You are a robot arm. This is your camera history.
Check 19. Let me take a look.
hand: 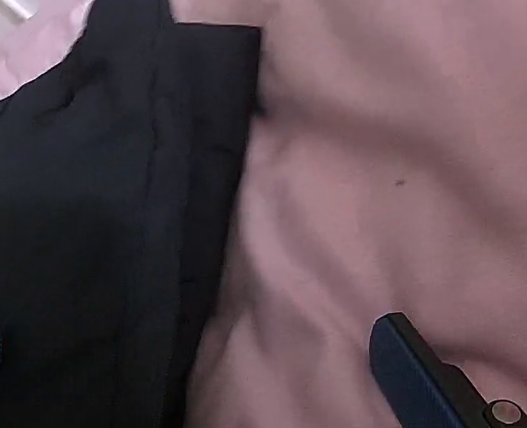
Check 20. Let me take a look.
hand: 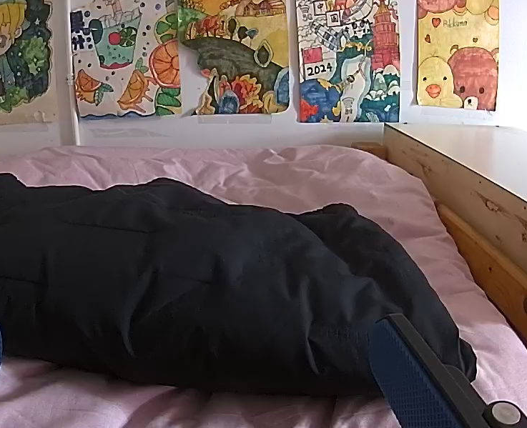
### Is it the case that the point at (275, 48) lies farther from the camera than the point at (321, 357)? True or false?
true

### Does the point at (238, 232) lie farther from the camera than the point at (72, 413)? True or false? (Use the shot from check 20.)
true

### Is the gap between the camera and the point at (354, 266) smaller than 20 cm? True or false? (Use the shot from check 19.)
true

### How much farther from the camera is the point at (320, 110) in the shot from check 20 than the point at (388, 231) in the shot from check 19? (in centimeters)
94.8 cm

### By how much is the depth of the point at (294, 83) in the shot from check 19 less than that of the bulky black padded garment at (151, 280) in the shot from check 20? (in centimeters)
13.2 cm

